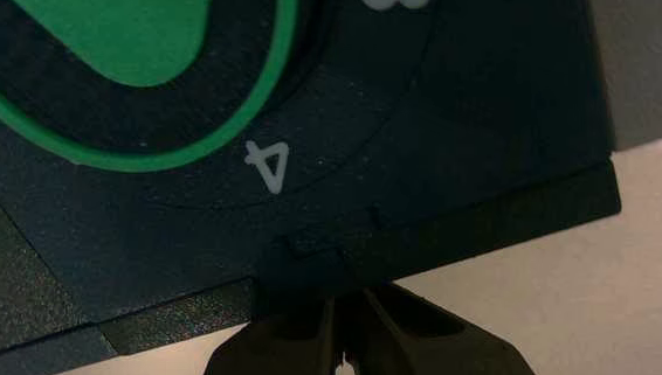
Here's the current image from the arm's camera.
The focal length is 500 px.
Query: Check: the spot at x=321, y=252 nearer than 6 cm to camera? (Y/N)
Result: N
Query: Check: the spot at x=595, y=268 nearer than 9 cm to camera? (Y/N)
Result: N
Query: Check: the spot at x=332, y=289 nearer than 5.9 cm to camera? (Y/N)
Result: N
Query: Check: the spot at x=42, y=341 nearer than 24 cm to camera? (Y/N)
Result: Y
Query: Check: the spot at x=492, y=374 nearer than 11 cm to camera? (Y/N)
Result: Y
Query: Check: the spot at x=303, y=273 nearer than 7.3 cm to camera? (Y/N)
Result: N
